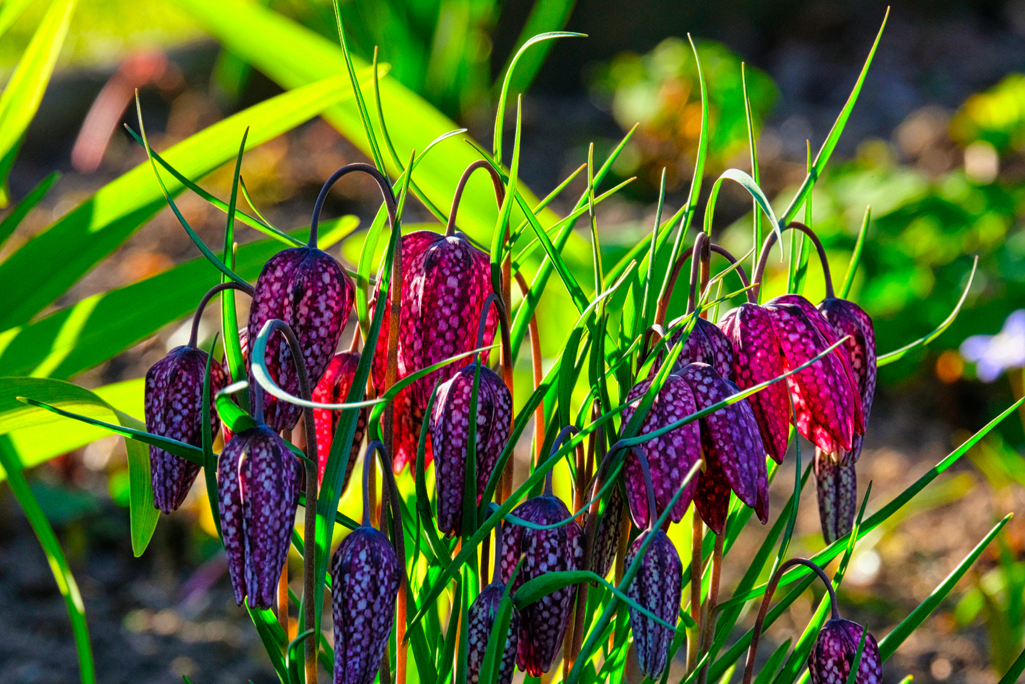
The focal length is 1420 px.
Measured point to point, the dark purple bloom at (434, 317) and the snake's head fritillary flower at (256, 511) are 2.0 inches apart.
The camera's distance to the green grass blade at (832, 134) comes out to 11.4 inches.
The z-distance from the camera to the dark purple bloom at (434, 317) is 10.9 inches.
